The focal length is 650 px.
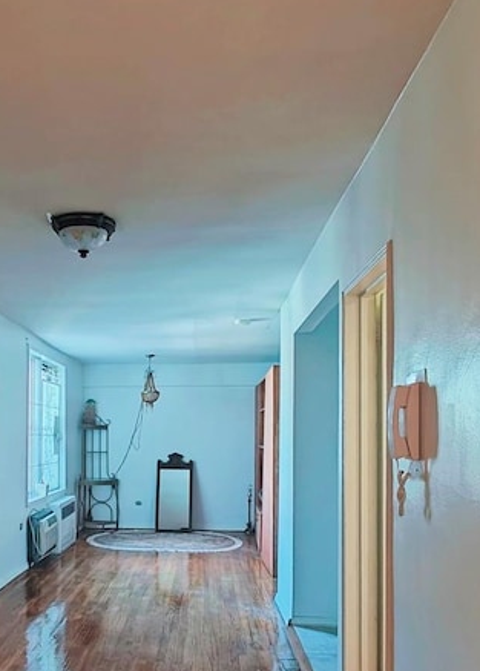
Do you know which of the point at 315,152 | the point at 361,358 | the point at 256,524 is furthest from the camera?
the point at 256,524

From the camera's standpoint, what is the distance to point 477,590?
1.40 meters

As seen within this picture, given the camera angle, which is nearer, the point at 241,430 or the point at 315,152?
the point at 315,152

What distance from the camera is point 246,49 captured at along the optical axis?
73.5 inches

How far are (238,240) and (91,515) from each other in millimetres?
6858

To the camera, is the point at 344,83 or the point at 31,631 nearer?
the point at 344,83

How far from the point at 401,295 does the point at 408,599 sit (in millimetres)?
931

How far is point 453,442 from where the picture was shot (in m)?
1.62

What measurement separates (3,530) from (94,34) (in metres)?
4.83

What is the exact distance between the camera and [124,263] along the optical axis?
13.1 feet

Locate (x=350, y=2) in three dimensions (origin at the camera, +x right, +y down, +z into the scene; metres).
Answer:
(0.25, -0.76, 1.70)

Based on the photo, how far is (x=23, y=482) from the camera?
6.14 meters

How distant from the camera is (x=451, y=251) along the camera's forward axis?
1.69 m

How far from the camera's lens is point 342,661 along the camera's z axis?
9.17 feet

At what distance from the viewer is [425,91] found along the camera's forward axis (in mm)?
1930

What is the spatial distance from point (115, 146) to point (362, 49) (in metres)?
0.93

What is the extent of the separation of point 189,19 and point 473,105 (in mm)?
706

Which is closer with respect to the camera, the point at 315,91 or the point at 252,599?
the point at 315,91

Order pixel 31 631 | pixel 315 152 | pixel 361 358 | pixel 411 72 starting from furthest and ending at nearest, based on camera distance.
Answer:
pixel 31 631
pixel 361 358
pixel 315 152
pixel 411 72

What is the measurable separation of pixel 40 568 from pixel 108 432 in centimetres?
344

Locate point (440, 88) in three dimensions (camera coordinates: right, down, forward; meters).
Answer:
(0.49, -0.60, 1.81)

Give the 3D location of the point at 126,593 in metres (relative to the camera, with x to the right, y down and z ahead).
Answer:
(-1.02, 2.33, 5.46)

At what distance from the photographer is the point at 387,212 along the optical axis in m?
2.31
